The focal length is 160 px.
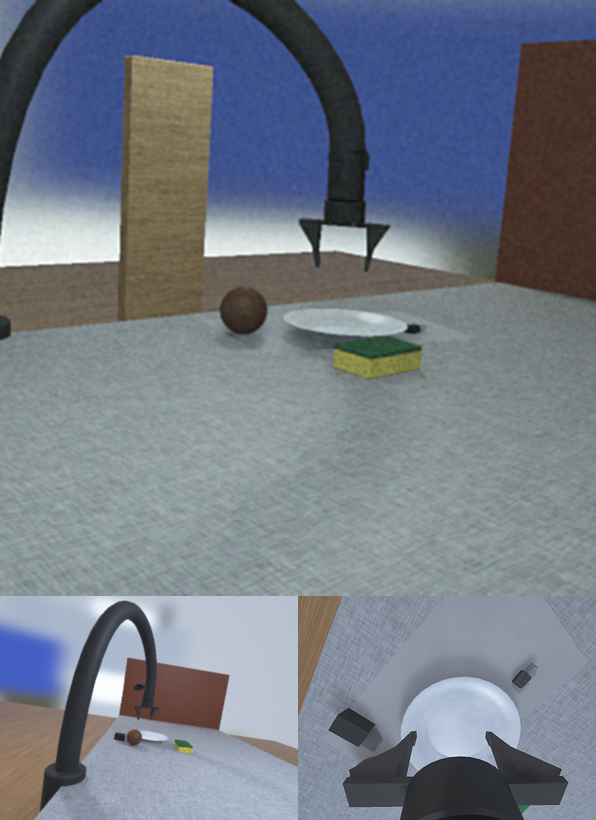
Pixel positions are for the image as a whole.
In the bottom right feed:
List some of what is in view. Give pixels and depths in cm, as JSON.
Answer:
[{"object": "plate", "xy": [459, 720], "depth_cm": 25.3}, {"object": "block", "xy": [351, 726], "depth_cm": 22.3}, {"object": "plug", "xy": [524, 675], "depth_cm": 22.5}]

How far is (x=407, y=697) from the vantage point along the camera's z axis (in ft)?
0.792

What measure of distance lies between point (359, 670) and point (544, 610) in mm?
257

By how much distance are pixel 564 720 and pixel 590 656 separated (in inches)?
3.90

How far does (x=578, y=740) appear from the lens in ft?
0.916

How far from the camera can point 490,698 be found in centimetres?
23.3

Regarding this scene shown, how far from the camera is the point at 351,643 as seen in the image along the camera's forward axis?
214 millimetres

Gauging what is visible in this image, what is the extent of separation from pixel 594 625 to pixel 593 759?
0.742 ft

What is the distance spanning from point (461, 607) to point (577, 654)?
0.578 feet

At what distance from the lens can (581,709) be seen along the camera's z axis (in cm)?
26.0

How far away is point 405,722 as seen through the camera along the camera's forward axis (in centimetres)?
23.1

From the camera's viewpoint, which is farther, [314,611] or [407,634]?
[314,611]

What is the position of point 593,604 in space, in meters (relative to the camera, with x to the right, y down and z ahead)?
(0.189, -0.133, 0.211)

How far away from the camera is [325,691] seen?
9.19 inches

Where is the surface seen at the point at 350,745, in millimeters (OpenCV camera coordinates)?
(-156, 61, 264)

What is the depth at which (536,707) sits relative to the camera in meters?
0.255

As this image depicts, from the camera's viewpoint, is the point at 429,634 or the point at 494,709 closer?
the point at 429,634

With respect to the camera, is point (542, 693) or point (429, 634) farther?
point (542, 693)
